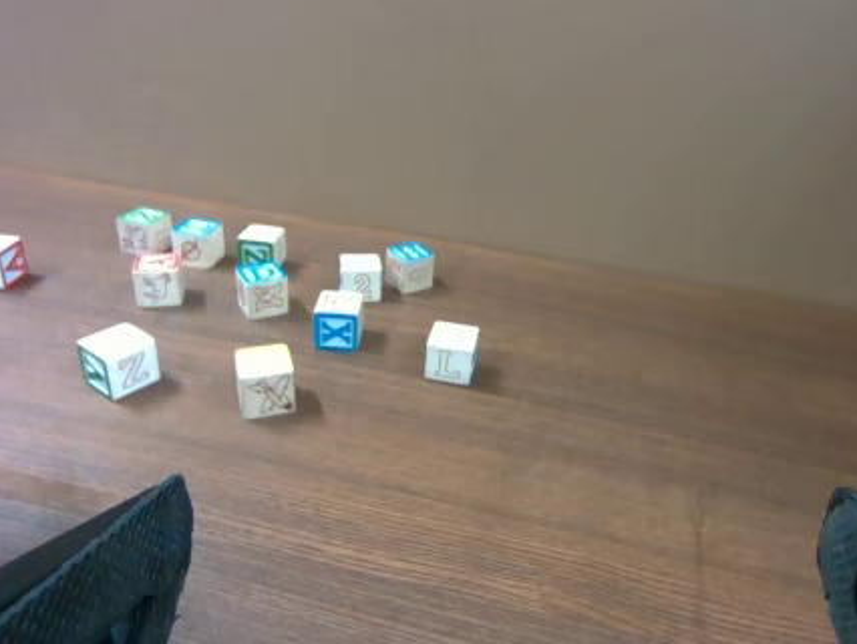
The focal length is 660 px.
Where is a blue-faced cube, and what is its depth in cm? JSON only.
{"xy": [336, 314], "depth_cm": 44.2}
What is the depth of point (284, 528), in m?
0.31
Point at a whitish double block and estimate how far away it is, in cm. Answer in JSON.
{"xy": [117, 351], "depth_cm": 37.1}
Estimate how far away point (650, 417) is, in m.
0.42
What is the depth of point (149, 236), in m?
0.53
